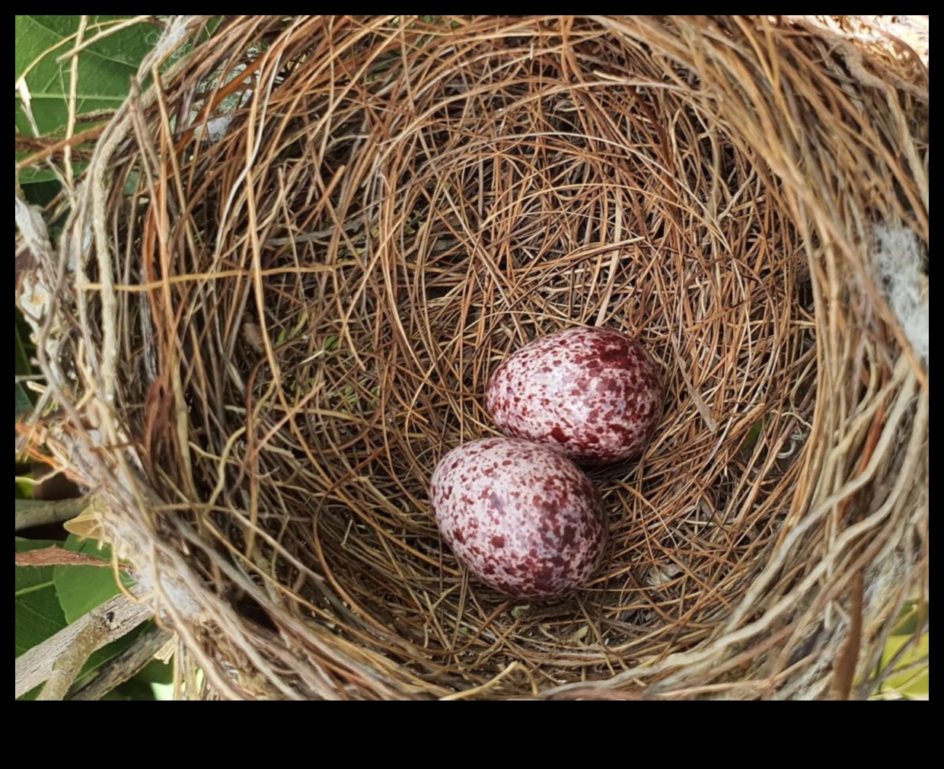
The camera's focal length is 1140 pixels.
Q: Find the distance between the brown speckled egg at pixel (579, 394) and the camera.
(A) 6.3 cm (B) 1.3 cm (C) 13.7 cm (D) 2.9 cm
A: C
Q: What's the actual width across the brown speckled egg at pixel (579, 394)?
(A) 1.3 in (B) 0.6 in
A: B
